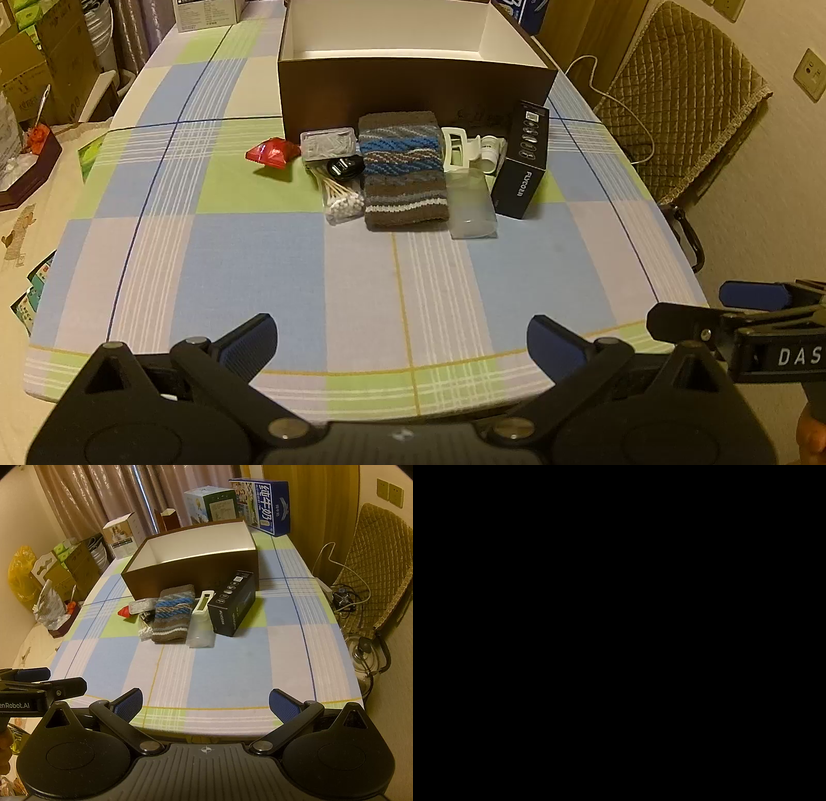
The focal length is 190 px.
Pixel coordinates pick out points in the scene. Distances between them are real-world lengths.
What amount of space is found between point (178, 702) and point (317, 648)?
11.04 inches

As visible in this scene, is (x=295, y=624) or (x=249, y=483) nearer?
(x=295, y=624)

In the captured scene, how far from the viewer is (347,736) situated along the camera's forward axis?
0.052 m

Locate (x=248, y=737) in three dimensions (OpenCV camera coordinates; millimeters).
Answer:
(65, 145, 270)

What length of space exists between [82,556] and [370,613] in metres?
1.861

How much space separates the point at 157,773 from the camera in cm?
4.4

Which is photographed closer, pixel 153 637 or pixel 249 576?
pixel 249 576

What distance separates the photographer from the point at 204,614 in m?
0.414

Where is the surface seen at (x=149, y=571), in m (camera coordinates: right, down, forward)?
(-0.136, -0.173, 0.428)

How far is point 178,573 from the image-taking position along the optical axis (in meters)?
0.429

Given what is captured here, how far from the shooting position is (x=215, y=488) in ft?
1.926

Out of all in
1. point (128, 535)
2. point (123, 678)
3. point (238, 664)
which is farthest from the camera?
point (128, 535)

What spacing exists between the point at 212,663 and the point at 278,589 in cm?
25.7

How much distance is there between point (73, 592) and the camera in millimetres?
1106

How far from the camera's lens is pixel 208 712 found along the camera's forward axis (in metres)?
0.306

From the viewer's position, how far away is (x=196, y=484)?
3.681 feet

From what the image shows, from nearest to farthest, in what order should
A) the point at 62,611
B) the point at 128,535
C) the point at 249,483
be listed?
the point at 249,483
the point at 128,535
the point at 62,611

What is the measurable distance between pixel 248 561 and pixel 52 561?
169.1cm

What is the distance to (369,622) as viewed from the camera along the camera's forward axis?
1.999 ft

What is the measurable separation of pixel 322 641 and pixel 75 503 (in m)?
2.154

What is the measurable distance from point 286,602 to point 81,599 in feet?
4.516

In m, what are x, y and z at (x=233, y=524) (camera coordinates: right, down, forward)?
(0.086, -0.382, 0.527)
